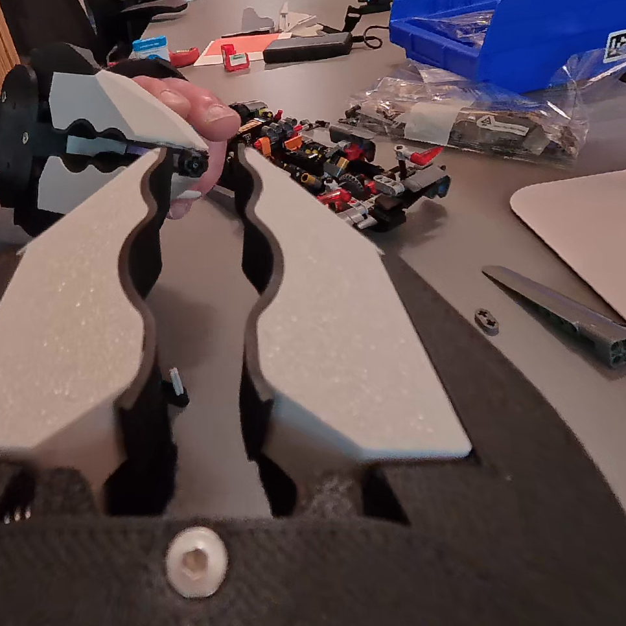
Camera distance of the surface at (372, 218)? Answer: Along the camera's viewing axis, the surface at (372, 218) is 0.364 m out.
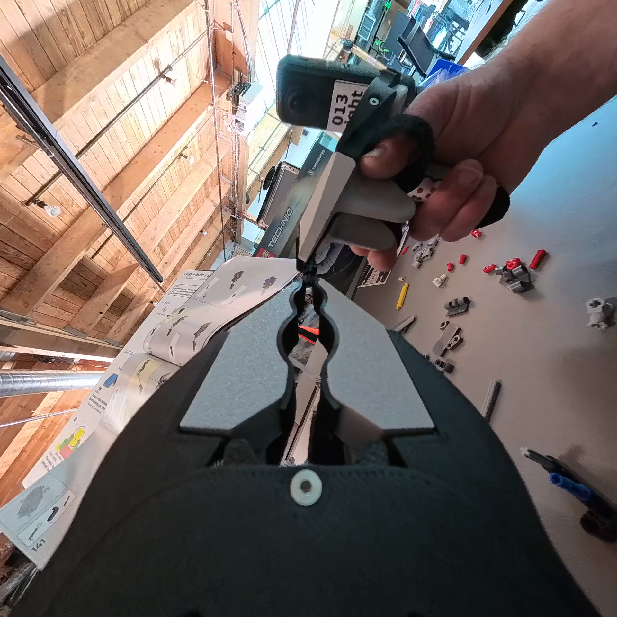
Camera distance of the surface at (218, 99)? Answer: Along the camera's viewing axis, the surface at (218, 99) is 4.251 m out.
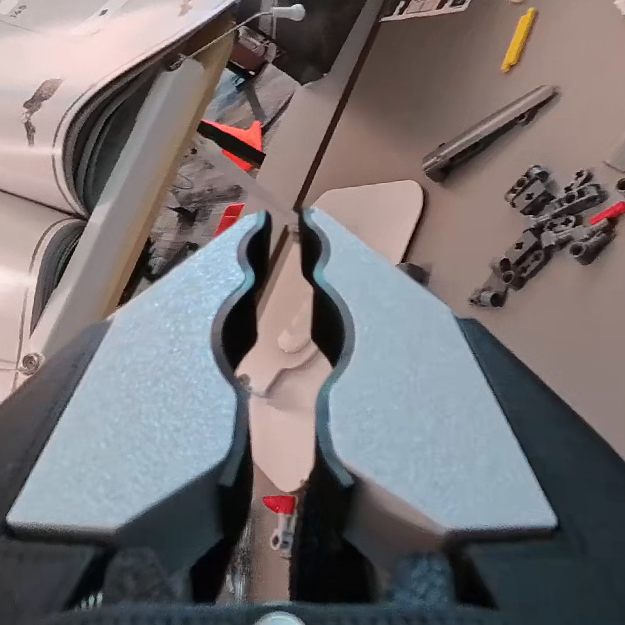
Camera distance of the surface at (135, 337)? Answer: Along the camera's viewing axis, the surface at (135, 337) is 0.090 m out.
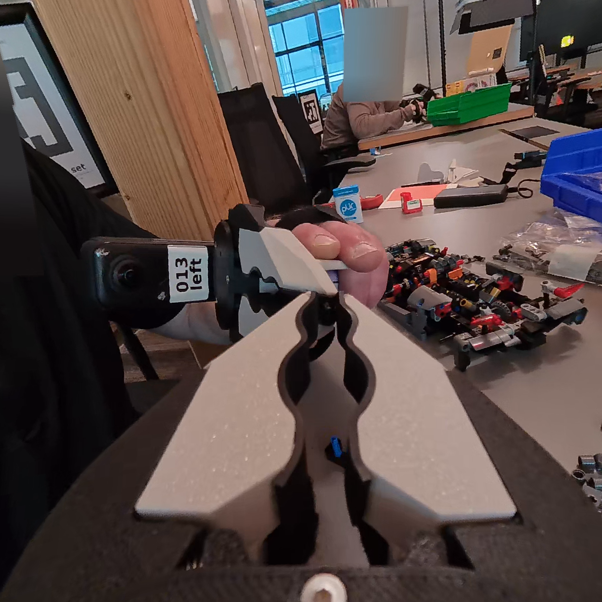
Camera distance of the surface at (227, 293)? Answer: Along the camera's viewing axis, the surface at (227, 293) is 0.259 m out.
